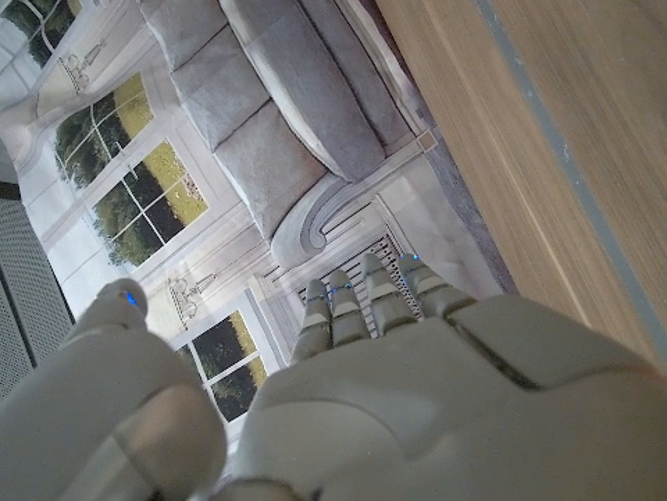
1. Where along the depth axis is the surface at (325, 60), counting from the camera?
Depth: 55.5 centimetres.
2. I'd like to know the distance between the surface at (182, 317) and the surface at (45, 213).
That's roughly 41.7 centimetres.
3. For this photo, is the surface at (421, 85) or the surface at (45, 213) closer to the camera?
I'd say the surface at (421, 85).
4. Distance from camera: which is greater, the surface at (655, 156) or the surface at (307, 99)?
the surface at (307, 99)
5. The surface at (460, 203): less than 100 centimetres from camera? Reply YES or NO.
YES
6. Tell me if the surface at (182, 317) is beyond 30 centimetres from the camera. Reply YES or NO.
YES
